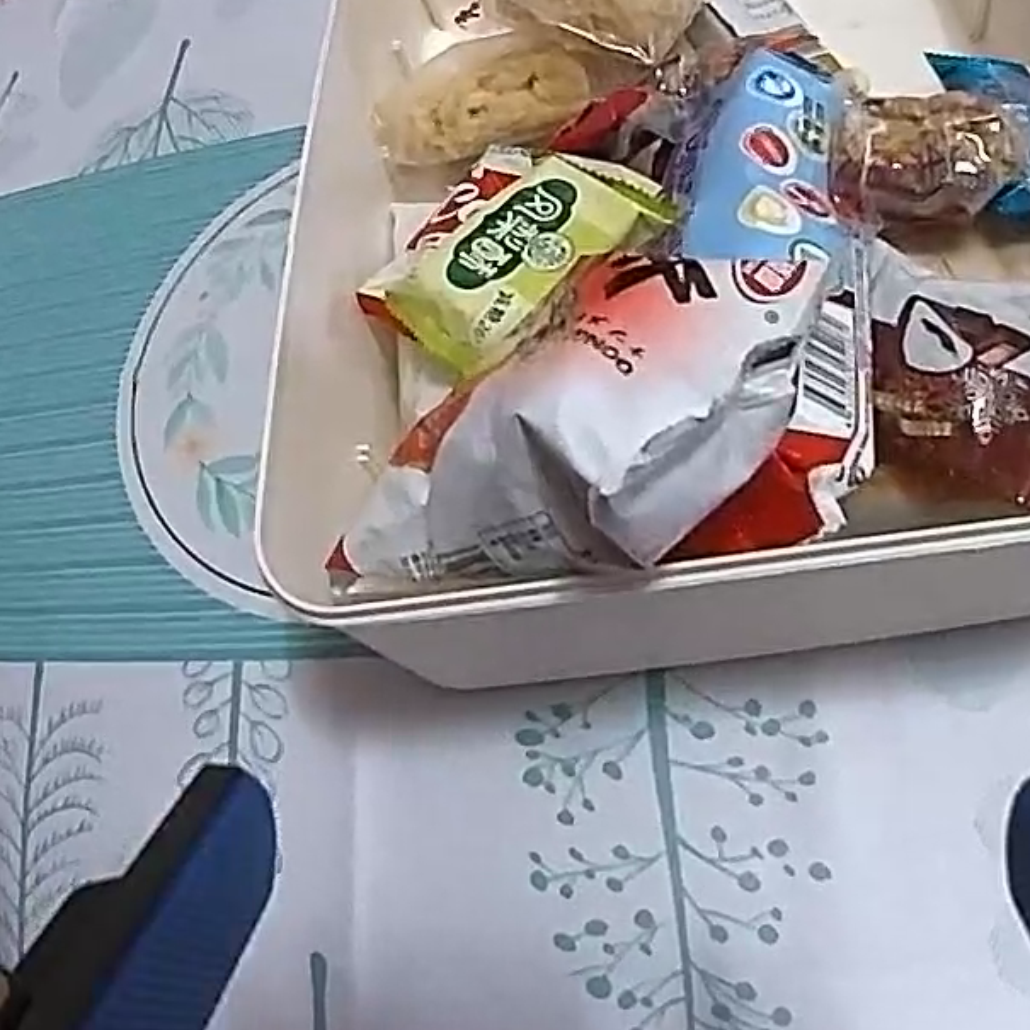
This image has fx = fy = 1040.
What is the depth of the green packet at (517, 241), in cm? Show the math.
Physical size ≈ 7.4 cm
Endpoints: (406, 333), (611, 165)
Size in pixels = √((611 − 406)² + (333 − 165)²) = 265 px
Distance from the camera = focal length × physical size ÷ size in pixels = 1040 × 7.4 ÷ 265 = 29.0 cm
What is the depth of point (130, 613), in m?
0.314
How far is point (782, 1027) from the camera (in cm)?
24.0
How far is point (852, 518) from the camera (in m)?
0.255
